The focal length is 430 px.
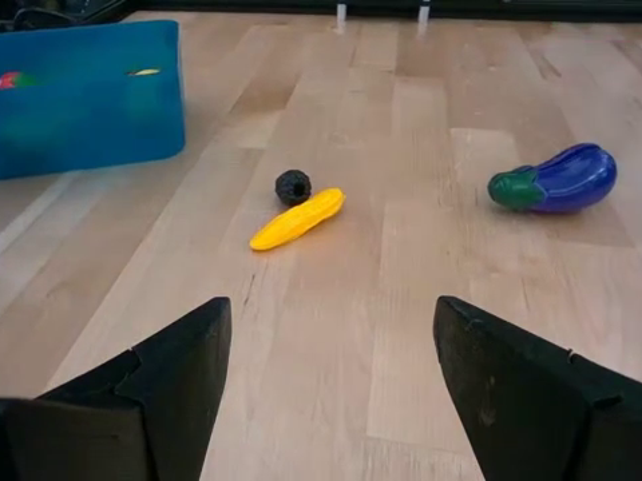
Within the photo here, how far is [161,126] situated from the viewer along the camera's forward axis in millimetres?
299

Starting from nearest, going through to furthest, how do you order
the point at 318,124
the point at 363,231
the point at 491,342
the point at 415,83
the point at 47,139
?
1. the point at 491,342
2. the point at 363,231
3. the point at 47,139
4. the point at 318,124
5. the point at 415,83

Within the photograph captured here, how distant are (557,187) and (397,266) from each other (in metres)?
0.104

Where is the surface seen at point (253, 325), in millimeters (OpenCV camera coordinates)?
(-33, 41, 208)

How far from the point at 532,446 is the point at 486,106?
36.8 cm

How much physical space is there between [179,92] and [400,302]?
0.205 m

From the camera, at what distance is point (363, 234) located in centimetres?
25.8

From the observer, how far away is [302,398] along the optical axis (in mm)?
180

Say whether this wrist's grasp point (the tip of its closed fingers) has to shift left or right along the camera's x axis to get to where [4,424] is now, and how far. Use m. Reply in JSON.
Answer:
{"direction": "left", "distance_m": 0.027}

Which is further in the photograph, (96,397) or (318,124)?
(318,124)

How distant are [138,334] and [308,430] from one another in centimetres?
9.3

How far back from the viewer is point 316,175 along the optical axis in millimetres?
304

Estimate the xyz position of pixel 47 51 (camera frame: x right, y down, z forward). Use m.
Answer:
(-0.233, -0.161, 0.349)

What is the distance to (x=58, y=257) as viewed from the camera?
0.238m

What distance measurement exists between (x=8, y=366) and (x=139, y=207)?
0.397 ft

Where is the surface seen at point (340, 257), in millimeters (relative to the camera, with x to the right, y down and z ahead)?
(10, 9, 244)

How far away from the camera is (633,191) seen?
11.62 inches

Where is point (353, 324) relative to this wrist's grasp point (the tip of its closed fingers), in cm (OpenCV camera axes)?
(1.4, 2.0, 10.1)

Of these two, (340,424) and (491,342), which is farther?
(340,424)

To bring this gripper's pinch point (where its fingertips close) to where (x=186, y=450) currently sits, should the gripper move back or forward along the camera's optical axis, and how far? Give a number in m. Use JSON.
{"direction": "back", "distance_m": 0.036}

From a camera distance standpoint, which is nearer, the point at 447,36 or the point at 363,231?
the point at 363,231

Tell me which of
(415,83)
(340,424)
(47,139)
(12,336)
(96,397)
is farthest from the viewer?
(415,83)

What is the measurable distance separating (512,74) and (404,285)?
31.5 cm

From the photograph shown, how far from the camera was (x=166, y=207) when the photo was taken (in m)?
0.274

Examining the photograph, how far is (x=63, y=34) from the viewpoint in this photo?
34.9 cm

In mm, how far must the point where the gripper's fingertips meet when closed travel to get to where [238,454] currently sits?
88

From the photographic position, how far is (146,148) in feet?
1.011
